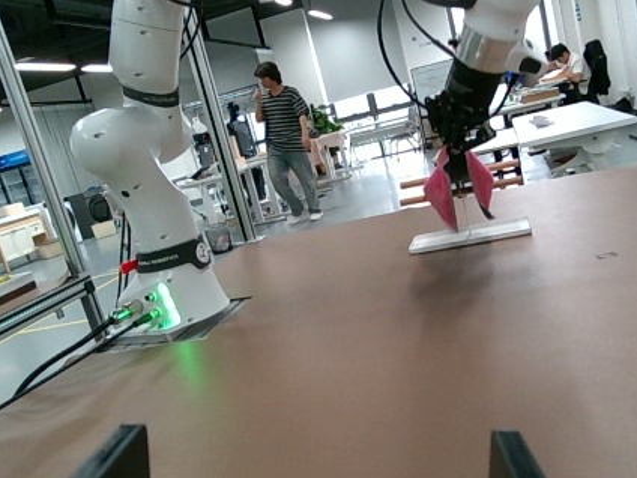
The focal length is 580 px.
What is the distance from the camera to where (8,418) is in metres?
0.843

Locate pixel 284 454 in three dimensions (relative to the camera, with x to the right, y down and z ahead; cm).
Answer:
(-3.2, 20.7, 56.3)

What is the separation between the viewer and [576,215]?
1.115 m

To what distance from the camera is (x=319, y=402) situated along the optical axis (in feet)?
2.136

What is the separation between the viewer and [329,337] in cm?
83.0

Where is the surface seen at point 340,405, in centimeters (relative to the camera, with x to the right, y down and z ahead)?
(2.4, 17.9, 63.1)

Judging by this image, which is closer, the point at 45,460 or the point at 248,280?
the point at 45,460

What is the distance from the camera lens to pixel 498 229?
3.715 feet

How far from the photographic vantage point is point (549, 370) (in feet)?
1.910

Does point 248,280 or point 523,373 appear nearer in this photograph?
point 523,373

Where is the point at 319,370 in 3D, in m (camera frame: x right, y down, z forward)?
(0.002, 0.164, 0.731)

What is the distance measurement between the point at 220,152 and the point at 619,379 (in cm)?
132.8

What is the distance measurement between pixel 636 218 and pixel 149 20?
88.4 cm

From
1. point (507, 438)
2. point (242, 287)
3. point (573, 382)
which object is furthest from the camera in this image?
point (242, 287)

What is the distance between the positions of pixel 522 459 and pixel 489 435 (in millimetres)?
411

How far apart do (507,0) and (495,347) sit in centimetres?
42.0

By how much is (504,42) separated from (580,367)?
0.419m

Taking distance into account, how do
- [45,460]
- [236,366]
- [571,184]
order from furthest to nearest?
[571,184] > [236,366] > [45,460]

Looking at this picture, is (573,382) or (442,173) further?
(442,173)

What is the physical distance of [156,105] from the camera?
1004mm

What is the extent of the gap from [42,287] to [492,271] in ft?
4.877

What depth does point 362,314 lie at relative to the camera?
2.900 ft

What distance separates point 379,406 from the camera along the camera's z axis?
60.5cm
